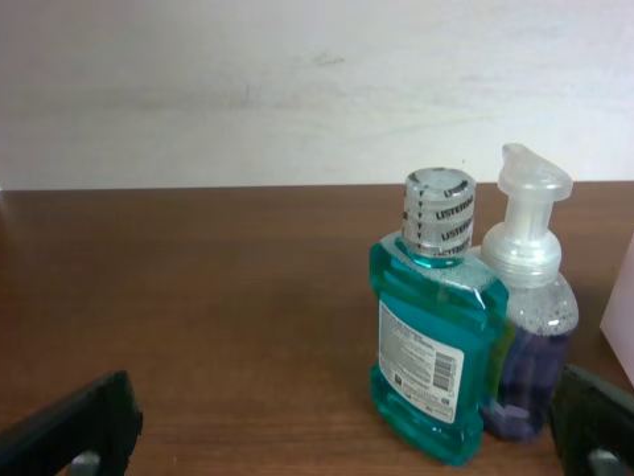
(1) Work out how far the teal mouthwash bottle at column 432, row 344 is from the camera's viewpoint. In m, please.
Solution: The depth is 0.209 m.
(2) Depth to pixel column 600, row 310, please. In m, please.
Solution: I'd estimate 0.359 m.
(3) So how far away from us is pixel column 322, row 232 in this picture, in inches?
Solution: The depth is 20.2 in.
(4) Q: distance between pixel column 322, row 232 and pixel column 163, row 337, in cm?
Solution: I get 21.7 cm.
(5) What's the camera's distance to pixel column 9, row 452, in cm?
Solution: Estimated at 6.5 cm.
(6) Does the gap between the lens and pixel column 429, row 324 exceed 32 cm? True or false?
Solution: false
